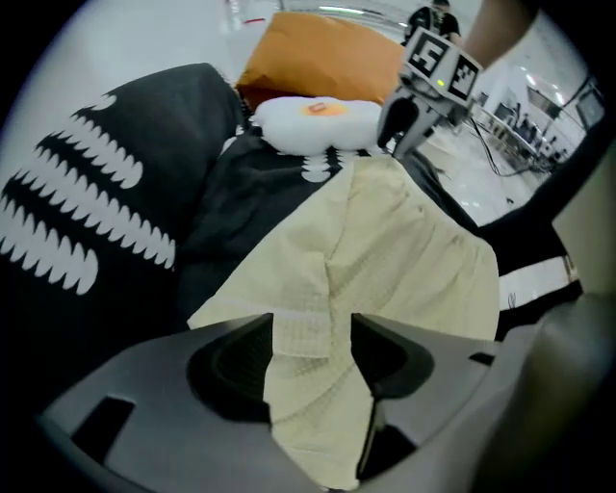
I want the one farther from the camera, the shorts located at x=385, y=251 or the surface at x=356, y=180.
The surface at x=356, y=180 is deeper.
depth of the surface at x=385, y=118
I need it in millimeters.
Maybe 181 millimeters.
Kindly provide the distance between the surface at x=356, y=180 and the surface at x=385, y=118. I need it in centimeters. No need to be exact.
Just about 13 centimeters.
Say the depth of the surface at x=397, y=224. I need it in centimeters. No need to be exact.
The depth is 18 centimeters.
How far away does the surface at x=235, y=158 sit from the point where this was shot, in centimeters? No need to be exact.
Somewhere near 27 centimeters.
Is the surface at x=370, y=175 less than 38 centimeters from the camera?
yes
